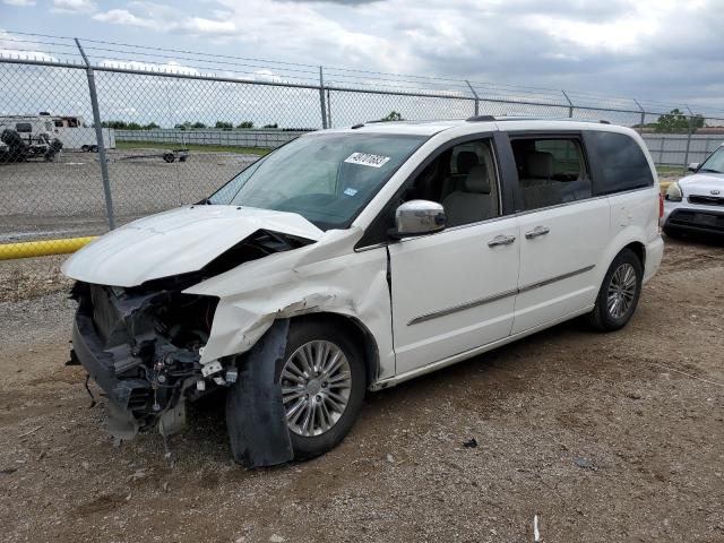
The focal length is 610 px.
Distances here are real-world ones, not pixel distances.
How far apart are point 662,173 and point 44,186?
20506 mm

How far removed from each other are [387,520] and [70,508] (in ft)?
5.14

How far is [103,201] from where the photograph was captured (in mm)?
15844

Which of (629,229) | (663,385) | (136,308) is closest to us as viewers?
(136,308)

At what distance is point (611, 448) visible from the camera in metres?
3.56

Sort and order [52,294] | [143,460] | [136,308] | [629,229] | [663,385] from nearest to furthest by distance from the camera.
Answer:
[136,308] < [143,460] < [663,385] < [629,229] < [52,294]

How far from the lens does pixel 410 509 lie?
2988 millimetres

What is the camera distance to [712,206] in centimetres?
918

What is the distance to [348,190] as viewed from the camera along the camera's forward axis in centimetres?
377

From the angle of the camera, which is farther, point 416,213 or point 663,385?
point 663,385

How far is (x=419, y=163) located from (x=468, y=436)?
170 centimetres

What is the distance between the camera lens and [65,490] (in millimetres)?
3180

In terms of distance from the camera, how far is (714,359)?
493 cm

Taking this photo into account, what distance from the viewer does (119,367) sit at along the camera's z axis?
3.01 m

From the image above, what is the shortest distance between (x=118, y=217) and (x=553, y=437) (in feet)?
35.1

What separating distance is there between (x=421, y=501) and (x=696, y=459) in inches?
64.5

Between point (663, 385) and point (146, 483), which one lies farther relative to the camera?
point (663, 385)

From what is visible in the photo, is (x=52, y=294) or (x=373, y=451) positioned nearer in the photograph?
(x=373, y=451)

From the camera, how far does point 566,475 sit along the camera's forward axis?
3.29m

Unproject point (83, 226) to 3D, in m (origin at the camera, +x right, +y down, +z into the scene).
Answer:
(-5.27, -0.85, 11.56)

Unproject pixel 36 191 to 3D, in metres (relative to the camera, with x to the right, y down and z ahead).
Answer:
(-9.64, -2.36, 18.12)

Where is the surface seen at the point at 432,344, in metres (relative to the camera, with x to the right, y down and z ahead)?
(0.45, 0.46, 3.88)

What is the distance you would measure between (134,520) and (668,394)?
11.6 feet
